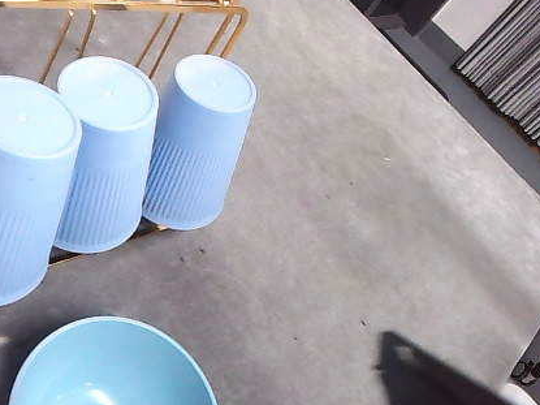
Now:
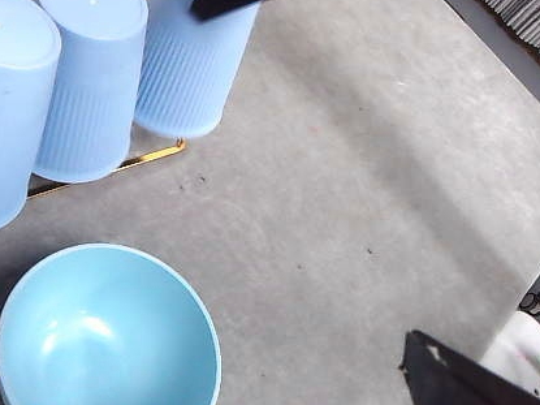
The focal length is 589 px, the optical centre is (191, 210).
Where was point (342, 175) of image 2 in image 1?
[335, 247]
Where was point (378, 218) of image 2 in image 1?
[370, 289]
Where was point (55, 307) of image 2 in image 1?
[61, 379]
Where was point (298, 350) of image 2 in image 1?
out of view
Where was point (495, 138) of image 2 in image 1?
[479, 212]
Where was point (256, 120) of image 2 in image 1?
[253, 194]
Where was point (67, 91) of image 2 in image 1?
[81, 173]
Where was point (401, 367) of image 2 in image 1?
out of view
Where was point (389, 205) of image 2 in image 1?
[381, 277]
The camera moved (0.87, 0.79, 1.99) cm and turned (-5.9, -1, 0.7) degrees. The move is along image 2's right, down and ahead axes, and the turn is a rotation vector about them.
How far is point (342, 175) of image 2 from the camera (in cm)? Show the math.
Same point in image 1: (335, 247)
Lens distortion: small
With the camera's turn undone = (335, 247) rotated by (5.9, 1, -0.7) degrees = (346, 184)
Disparity in y = 184 - 175 = 9 px, too small to triangulate
Depth ≈ 56.3 cm
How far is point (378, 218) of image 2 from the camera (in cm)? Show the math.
Same point in image 1: (370, 289)
Lens distortion: small
With the camera's turn undone = (370, 289) rotated by (5.9, 1, -0.7) degrees = (380, 226)
Disparity in y = 226 - 218 = 8 px, too small to triangulate
Depth ≈ 55.0 cm
